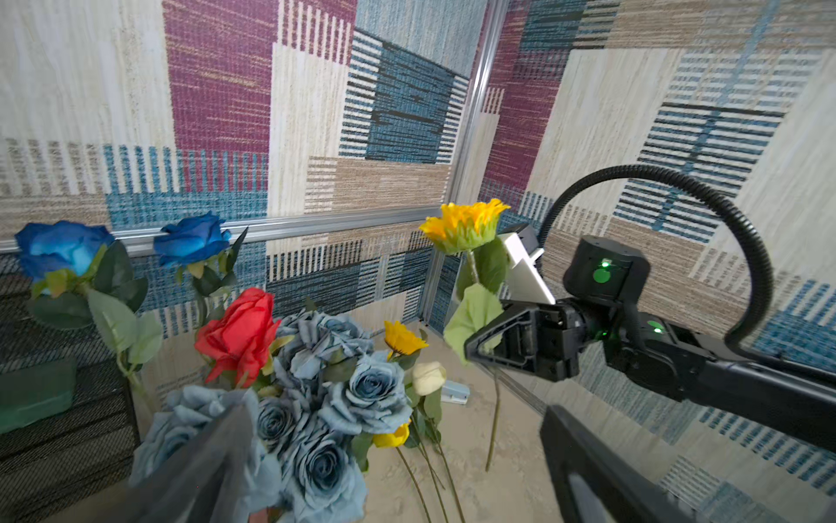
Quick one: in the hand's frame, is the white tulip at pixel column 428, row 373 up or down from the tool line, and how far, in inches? down by 8.2
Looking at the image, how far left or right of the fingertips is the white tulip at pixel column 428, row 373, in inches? right by 1.2
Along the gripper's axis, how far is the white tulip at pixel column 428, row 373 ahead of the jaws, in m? 0.208
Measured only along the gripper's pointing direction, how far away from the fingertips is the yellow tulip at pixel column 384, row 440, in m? 0.112
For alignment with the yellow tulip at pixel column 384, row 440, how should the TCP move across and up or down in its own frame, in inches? left by 0.8, down by 7.4
